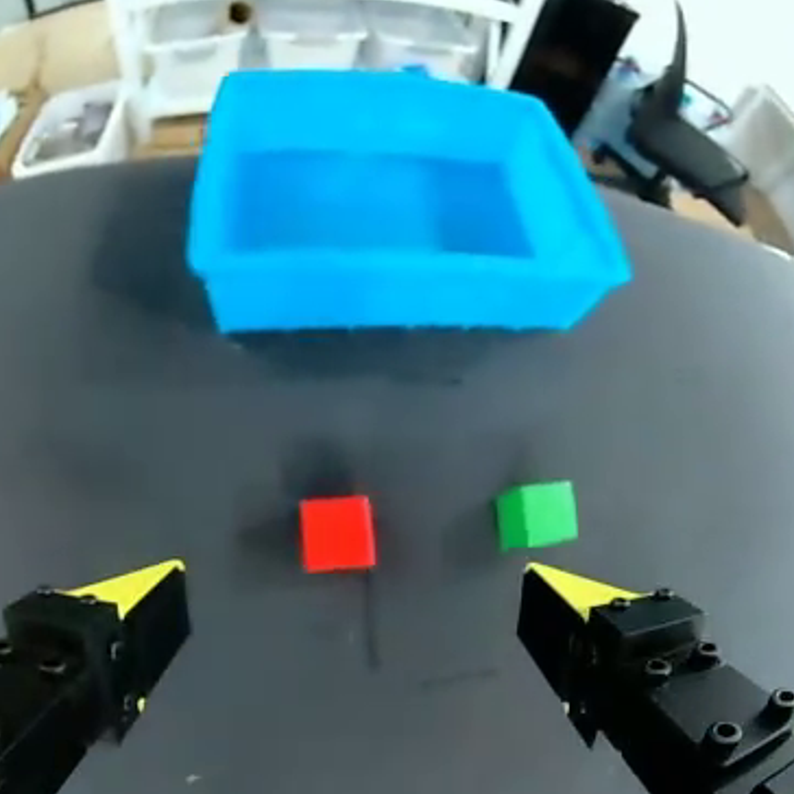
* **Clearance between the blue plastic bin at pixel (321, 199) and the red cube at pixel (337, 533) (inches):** 4
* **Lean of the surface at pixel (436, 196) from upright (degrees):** 88
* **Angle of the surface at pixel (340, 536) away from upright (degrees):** 89
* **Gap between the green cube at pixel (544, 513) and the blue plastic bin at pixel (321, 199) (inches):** 4
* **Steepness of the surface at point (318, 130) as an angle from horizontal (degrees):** 85
